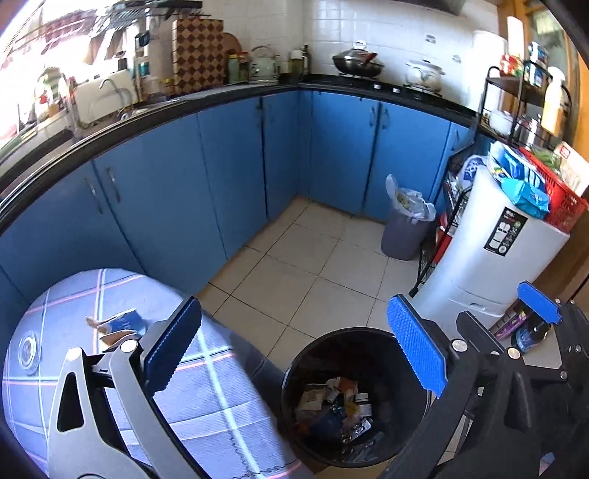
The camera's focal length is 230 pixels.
How much larger is the depth of pixel (393,256) than that of pixel (249,144)? 9.7 in
What's farther from the viewpoint: pixel (483,225) or pixel (318,153)? pixel (318,153)
Pixel (318,153) from pixel (352,413), distance? 49.3 in
